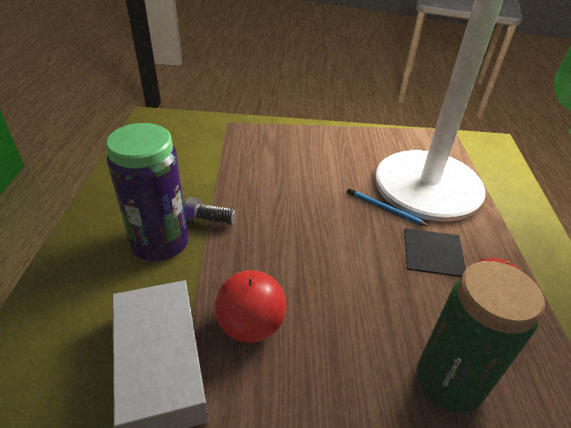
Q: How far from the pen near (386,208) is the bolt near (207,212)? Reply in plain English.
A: Estimated: 23.5 cm.
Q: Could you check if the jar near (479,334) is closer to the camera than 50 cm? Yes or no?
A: Yes.
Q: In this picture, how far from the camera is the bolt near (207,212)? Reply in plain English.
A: I'd say 54.6 cm.
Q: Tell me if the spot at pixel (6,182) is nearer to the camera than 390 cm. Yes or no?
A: Yes.
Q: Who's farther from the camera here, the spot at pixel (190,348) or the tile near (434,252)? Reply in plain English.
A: Probably the tile near (434,252).
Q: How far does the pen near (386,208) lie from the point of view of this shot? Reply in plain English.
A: Somewhere near 58.9 cm.
